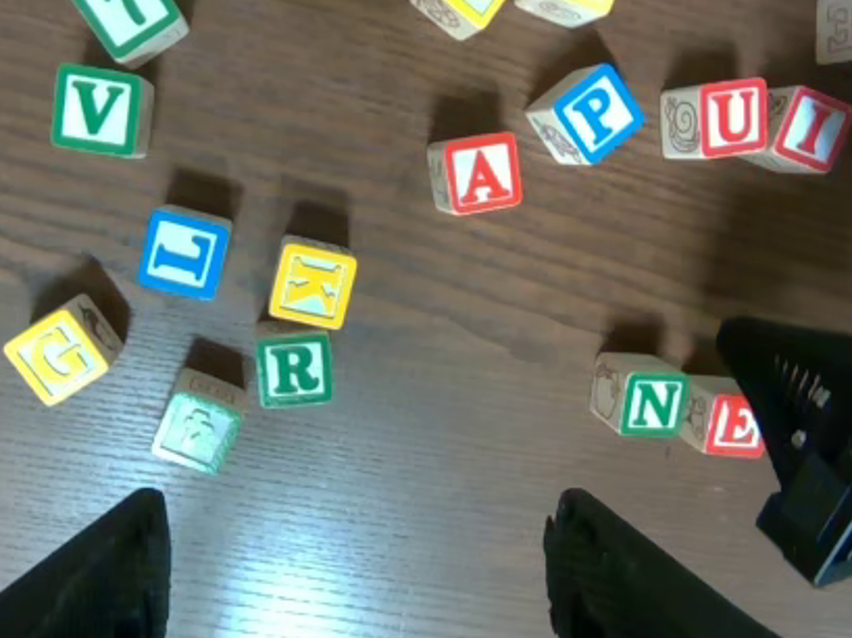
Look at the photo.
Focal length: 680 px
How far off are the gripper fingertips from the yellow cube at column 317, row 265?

18.0 cm

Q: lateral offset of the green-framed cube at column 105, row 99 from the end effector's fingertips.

9.1 cm to the left

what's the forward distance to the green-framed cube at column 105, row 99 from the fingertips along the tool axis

18.2 cm

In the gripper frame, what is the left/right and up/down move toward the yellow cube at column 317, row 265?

1.3 cm to the left; 3.8 cm down

